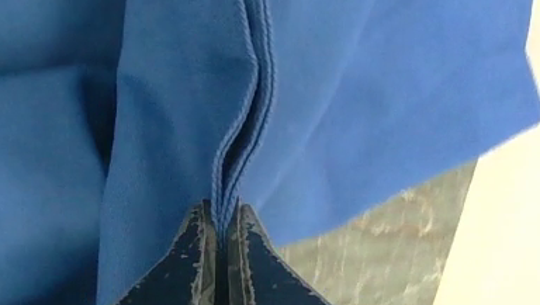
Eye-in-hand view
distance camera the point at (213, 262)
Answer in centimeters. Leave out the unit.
10.4
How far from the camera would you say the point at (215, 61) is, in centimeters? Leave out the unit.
16.1
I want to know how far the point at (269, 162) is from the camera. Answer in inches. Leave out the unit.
10.0
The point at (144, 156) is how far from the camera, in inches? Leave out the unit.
7.5
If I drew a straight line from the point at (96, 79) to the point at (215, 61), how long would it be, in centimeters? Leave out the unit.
6.7
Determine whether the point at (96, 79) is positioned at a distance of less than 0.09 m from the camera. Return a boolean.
False
